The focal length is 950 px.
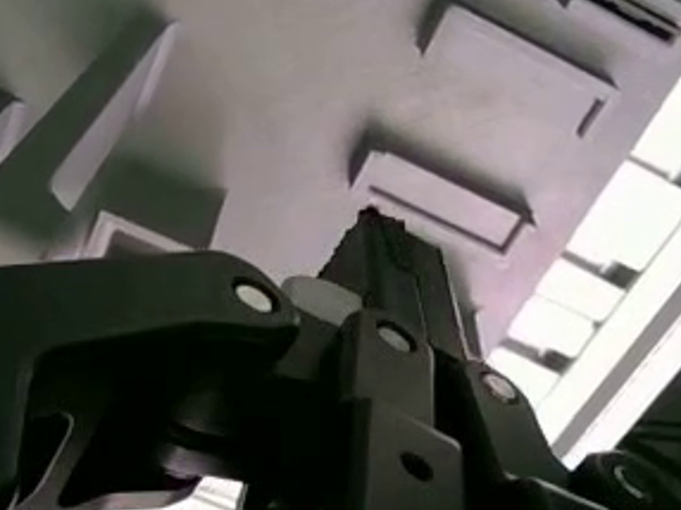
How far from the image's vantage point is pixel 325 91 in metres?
0.292

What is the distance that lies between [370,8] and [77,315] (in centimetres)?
20.4

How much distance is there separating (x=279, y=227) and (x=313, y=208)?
1.3cm

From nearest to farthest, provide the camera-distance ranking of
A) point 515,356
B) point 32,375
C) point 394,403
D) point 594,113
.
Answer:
point 32,375 < point 394,403 < point 594,113 < point 515,356

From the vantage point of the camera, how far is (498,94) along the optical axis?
0.950 feet

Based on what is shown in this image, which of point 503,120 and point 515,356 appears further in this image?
point 515,356

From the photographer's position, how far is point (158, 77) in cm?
29.1

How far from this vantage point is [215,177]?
306 mm

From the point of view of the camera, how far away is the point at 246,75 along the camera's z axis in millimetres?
290

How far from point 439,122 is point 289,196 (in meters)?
0.053

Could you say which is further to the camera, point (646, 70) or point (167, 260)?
point (646, 70)

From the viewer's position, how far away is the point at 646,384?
0.347 m

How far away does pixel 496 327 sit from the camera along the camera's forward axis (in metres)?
0.330

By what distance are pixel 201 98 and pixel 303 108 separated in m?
0.032

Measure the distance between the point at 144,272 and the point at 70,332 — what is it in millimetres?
17

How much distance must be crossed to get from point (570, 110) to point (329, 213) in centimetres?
8.1

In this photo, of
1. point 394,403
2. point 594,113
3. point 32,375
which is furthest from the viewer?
point 594,113

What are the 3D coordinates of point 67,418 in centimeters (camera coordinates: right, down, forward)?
(-2.8, 1.7, 9.6)

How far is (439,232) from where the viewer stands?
1.010 ft

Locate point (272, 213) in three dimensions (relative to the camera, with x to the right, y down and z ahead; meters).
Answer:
(-0.022, -0.013, 0.311)

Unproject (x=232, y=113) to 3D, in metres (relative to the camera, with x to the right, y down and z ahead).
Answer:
(-0.034, -0.043, 0.296)

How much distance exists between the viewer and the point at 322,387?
0.372ft
